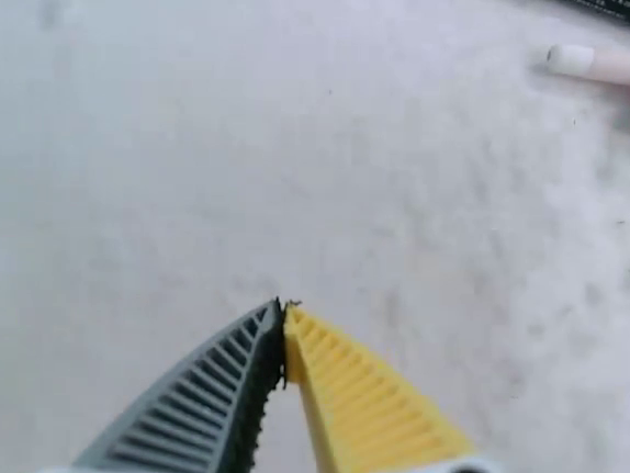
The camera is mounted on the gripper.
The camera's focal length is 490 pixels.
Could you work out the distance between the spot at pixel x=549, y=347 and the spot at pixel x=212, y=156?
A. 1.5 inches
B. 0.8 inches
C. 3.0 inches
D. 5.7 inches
D
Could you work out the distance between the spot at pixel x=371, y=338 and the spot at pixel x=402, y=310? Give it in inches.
0.6 inches
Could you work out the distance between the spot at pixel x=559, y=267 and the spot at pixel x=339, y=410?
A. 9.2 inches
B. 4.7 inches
B
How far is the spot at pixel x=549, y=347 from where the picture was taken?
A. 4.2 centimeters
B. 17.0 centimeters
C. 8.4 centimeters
B
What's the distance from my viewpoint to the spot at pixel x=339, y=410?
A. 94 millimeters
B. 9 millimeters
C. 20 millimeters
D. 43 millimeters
A
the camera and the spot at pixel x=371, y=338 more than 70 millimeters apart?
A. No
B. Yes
B
